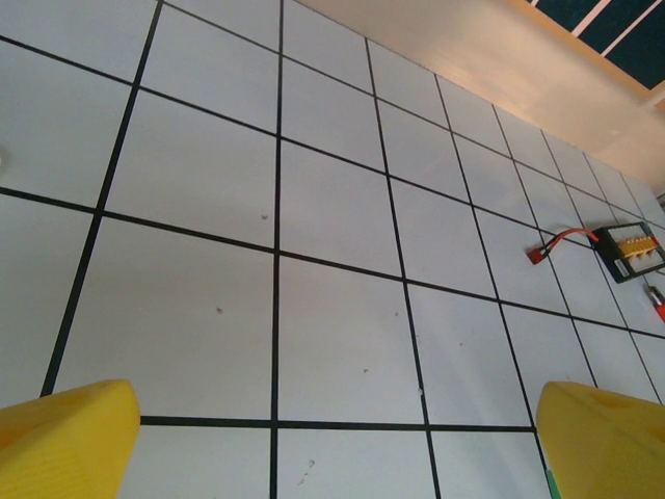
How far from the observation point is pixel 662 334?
467 millimetres

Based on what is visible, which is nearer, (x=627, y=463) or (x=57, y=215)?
(x=627, y=463)

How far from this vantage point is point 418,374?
0.26 meters

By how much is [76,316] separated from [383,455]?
172mm

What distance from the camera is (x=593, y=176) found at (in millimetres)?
599

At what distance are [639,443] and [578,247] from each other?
463 mm

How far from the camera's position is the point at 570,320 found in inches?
15.19

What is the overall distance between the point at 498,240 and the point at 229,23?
0.31m

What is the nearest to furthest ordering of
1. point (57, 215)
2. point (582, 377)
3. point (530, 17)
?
point (57, 215) < point (582, 377) < point (530, 17)

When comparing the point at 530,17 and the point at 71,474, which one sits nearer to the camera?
the point at 71,474

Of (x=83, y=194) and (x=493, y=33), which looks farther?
(x=493, y=33)

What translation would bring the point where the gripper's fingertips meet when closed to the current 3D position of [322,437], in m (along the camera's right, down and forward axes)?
(-0.006, 0.062, 0.120)

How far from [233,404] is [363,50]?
382mm

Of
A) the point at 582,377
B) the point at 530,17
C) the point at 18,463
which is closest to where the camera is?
the point at 18,463

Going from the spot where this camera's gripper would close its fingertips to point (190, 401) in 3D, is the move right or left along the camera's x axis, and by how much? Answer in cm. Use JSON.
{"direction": "left", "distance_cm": 6.7}

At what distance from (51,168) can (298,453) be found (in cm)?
19.3

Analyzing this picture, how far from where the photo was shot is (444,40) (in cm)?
46.0

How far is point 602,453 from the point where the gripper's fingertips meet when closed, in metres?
0.05

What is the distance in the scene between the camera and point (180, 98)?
277 mm

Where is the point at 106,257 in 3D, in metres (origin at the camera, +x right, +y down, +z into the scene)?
(-0.112, 0.003, 0.203)

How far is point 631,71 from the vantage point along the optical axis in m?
0.51

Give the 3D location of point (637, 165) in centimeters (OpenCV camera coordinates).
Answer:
(49.8, -14.0, 66.0)

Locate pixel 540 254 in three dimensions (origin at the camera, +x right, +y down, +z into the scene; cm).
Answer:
(20.8, 0.2, 40.4)

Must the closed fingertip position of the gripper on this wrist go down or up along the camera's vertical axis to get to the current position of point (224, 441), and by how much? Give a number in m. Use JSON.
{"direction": "down", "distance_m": 0.054}

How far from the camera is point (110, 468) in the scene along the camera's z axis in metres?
0.08

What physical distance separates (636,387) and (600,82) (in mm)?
376

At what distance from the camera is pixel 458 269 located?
1.106 feet
